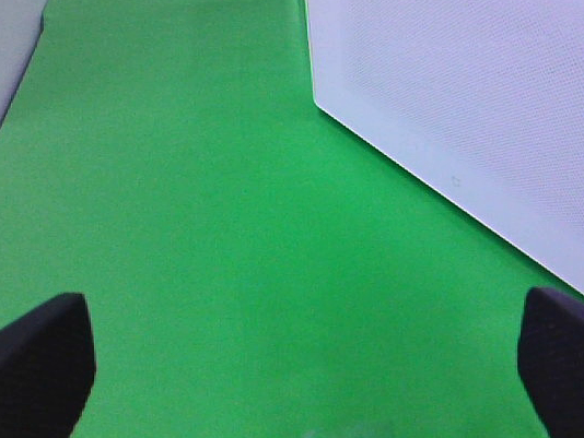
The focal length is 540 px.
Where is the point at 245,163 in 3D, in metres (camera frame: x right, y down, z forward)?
(-0.045, -0.054, 0.518)

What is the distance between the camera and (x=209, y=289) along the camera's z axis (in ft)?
1.435

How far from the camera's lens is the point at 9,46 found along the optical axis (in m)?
0.625

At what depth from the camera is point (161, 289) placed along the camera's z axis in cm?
44.2

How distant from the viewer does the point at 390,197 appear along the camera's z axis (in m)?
0.477

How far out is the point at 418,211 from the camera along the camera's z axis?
465 millimetres

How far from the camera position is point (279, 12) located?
0.672 meters

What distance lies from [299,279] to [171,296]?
0.102 m

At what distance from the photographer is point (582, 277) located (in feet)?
1.258

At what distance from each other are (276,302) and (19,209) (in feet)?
0.860

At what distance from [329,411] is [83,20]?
23.03 inches

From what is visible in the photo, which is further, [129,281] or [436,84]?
[129,281]

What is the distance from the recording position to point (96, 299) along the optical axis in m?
0.441

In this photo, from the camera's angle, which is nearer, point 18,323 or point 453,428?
point 18,323

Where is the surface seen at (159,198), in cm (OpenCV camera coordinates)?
(-12.2, -1.9, 50.0)

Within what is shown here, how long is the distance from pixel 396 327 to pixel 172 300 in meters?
0.175

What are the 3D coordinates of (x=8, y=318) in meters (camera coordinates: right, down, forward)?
(-0.221, 0.077, 0.438)

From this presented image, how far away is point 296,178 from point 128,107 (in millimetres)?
215

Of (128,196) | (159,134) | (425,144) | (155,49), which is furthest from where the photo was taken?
(155,49)

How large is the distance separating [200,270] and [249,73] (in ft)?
0.848

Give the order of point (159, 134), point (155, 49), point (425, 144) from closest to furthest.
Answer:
point (425, 144), point (159, 134), point (155, 49)

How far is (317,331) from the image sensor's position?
40.7cm

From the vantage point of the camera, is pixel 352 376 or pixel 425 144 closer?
pixel 352 376
